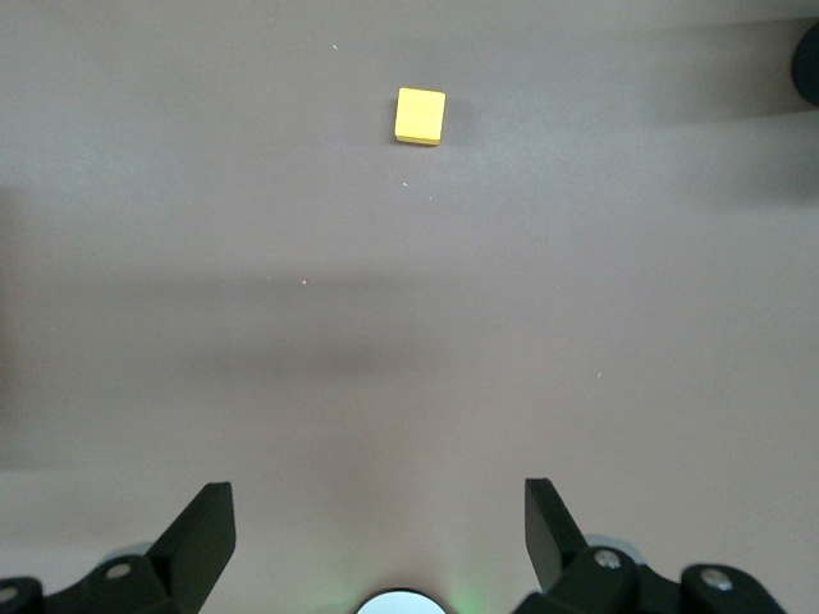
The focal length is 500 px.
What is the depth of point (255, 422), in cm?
66.1
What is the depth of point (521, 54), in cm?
55.6
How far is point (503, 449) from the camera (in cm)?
65.2
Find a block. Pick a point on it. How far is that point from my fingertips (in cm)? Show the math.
Where the fingertips would meet: pixel (380, 489), depth ≈ 16.4 cm
Block: pixel (419, 115), depth ≈ 53.3 cm
Ahead = object depth − fingertip depth = 53.3 − 16.4 = 36.9 cm
Right of the fingertips ≈ 1.8 cm
Down from the fingertips ≈ -26.8 cm
Distance = √(ahead² + right² + down²) = √(36.9² + 1.8² + (-26.8)²) = 45.6 cm
